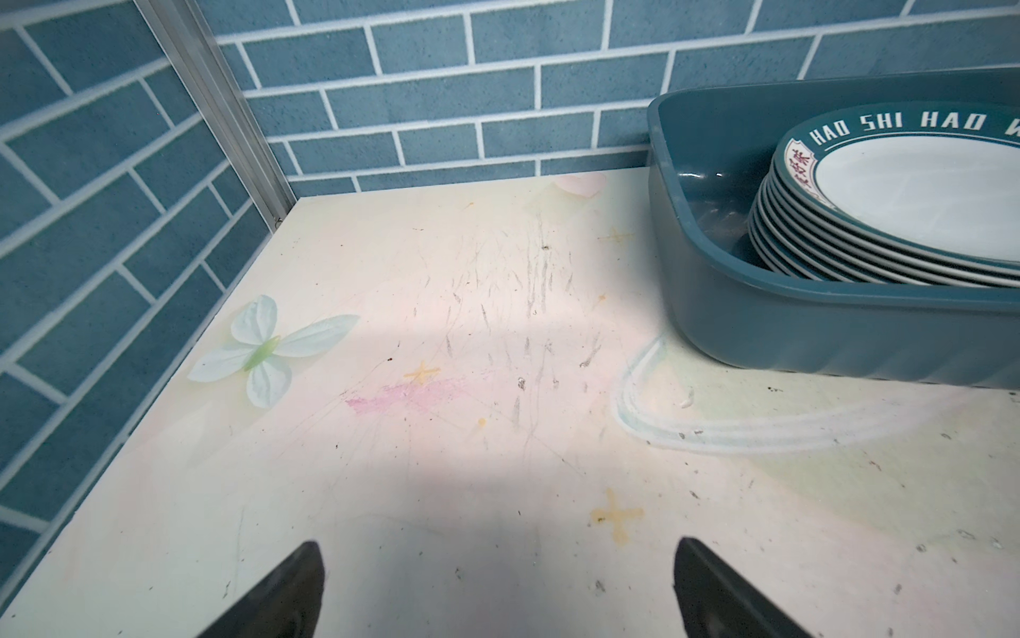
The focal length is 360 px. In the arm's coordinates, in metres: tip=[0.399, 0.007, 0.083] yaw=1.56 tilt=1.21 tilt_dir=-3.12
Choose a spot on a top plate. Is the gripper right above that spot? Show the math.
Top plate: at (911, 169)
Going straight down, the gripper lands at: (507, 611)
Offset right in the picture ≈ 0.262 m
Offset up in the picture ≈ 0.200 m
Picture right, in the arm's axes = (cos(yaw), sin(yaw)) = (cos(1.56), sin(1.56)) = (0.011, 1.000)
Picture up, in the arm's axes = (-sin(yaw), cos(yaw)) = (-1.000, 0.011)
Move = offset right × picture right + offset up × picture up = 0.262 × (0.011, 1.000) + 0.200 × (-1.000, 0.011) = (-0.197, 0.264) m
Goal = tip + move = (0.399, 0.007) + (-0.197, 0.264) = (0.202, 0.271) m
Distance to move = √((-0.197)² + 0.264²) = 0.329 m
Lined up (within 0.02 m)? 0.329 ≥ 0.02, so no
